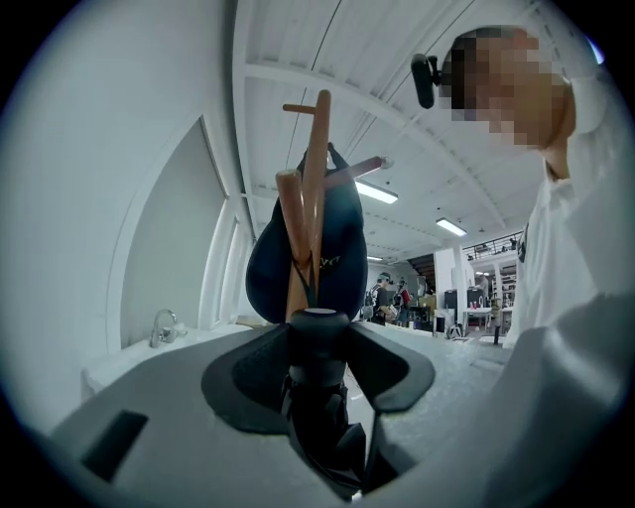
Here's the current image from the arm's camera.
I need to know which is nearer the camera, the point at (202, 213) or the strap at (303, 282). The strap at (303, 282)
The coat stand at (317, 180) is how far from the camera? 0.19 meters
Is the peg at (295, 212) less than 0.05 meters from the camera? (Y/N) N
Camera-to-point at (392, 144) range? 1.41 meters
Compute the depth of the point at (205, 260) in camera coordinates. 1.83 meters
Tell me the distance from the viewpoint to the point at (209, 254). 1.96 meters
